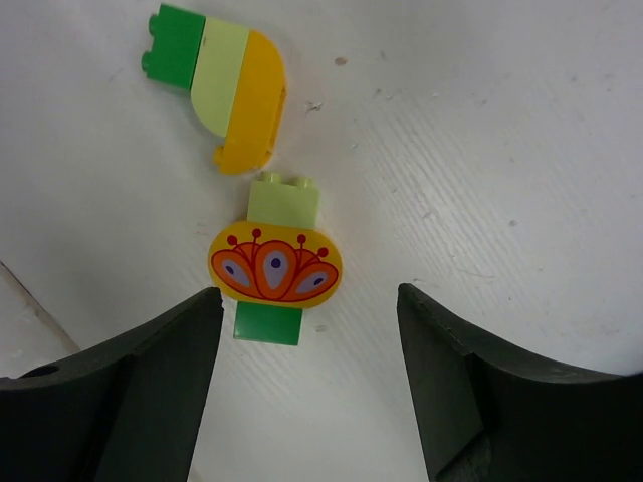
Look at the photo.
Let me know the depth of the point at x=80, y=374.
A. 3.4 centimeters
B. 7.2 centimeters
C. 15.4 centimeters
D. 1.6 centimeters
B
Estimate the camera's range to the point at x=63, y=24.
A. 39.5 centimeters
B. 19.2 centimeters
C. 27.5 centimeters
B
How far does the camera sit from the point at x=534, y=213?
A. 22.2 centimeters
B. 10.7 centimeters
A
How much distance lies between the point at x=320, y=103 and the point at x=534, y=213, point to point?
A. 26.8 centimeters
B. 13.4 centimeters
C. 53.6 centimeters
B
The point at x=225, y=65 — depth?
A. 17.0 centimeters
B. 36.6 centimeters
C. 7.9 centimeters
A
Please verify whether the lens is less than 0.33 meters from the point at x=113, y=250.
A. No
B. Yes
B
